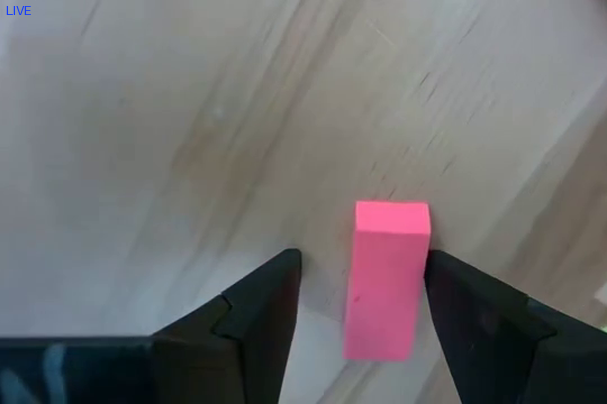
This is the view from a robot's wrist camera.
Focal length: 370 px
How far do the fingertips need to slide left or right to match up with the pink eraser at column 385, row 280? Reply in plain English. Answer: Centering the tool tip on the pink eraser at column 385, row 280 calls for a sideways translation of 0.4 cm right.
